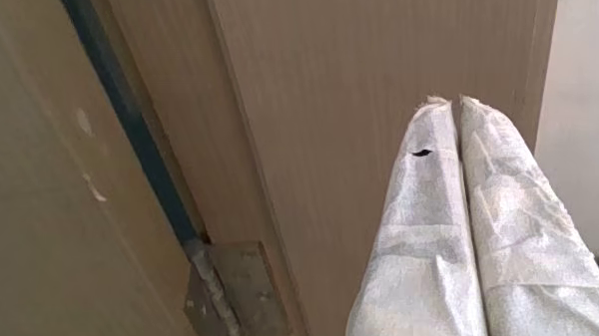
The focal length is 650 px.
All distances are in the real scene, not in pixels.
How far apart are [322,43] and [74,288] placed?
233 millimetres

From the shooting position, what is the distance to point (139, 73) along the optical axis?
1.342ft

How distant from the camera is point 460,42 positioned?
0.360m

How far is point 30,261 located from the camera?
430 mm

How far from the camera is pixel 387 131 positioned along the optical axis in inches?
16.26

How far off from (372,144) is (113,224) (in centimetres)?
16.5

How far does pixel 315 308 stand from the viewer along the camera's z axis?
22.61 inches

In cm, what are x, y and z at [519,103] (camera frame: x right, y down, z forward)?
(13.7, -4.0, 39.0)

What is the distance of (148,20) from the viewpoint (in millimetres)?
382

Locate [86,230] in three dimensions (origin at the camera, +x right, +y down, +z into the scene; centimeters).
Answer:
(-12.3, 3.7, 40.8)

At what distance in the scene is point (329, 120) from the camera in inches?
16.14

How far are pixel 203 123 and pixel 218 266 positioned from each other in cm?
16.1

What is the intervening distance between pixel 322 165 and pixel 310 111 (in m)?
0.049

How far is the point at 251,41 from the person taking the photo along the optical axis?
36.9cm

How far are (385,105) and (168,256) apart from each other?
194mm

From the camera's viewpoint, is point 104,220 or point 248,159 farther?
point 248,159

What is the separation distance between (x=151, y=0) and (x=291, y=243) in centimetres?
21.4

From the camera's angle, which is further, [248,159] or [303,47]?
[248,159]

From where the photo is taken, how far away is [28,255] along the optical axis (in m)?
0.427

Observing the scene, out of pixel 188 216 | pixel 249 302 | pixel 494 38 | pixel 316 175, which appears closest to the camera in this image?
pixel 494 38

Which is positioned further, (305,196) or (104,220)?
(305,196)

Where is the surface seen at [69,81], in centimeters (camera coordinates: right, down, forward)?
(-11.8, -4.6, 36.1)

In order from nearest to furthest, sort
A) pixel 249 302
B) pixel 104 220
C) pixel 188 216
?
pixel 104 220
pixel 188 216
pixel 249 302
